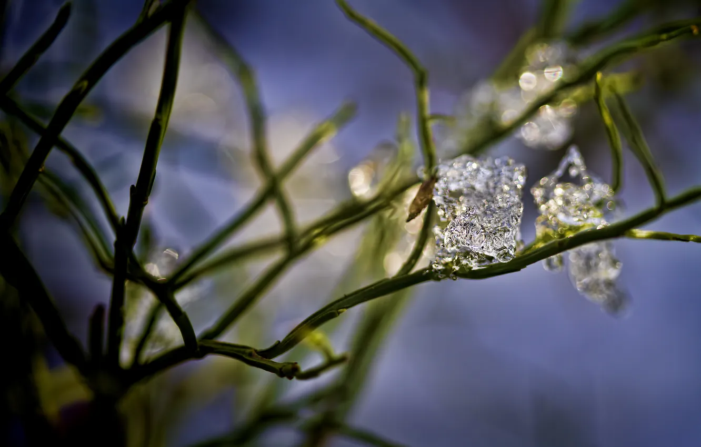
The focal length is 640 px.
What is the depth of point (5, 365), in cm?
11.6
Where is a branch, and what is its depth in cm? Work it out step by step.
Pixel: (141, 201)
Edges: (116, 364), (183, 8)
Size in pixels = √((183 - 116)² + (364 - 8)²) = 362 px
Physical size ≈ 4.5 cm
Depth = focal length × physical size / size in pixels = 640 × 4.5 / 362 = 8.0 cm
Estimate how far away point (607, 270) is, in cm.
10.3
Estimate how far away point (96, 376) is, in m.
0.093
